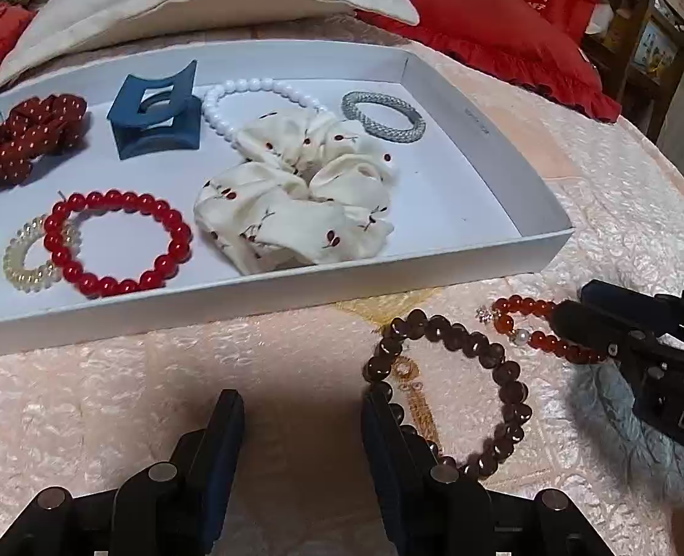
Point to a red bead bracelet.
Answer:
(119, 243)

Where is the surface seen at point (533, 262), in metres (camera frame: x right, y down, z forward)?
(0.098, -0.010, 0.177)

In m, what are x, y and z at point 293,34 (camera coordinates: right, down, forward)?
(-0.043, -0.261, 0.342)

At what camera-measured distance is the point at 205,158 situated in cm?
19.1

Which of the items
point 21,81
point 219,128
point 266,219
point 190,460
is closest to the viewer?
point 190,460

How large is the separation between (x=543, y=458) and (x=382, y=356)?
0.082 metres

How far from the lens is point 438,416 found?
0.433 ft

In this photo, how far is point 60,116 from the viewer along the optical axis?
0.549 feet

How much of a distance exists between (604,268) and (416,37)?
1.061 feet

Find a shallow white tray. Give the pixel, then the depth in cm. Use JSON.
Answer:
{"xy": [195, 317], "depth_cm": 13.0}

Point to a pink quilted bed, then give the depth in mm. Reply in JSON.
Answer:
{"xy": [59, 434], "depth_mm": 98}

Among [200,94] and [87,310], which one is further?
[200,94]

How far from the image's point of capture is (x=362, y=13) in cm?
39.5

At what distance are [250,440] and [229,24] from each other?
1.294 ft

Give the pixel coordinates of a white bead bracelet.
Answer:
[238, 107]

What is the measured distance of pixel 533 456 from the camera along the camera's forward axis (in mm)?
128

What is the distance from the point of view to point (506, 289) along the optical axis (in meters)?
0.177

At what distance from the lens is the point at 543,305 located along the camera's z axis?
17.3 centimetres

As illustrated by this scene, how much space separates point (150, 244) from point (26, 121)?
0.144m

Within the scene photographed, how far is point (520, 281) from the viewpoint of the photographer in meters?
0.183

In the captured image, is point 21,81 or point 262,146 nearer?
point 262,146
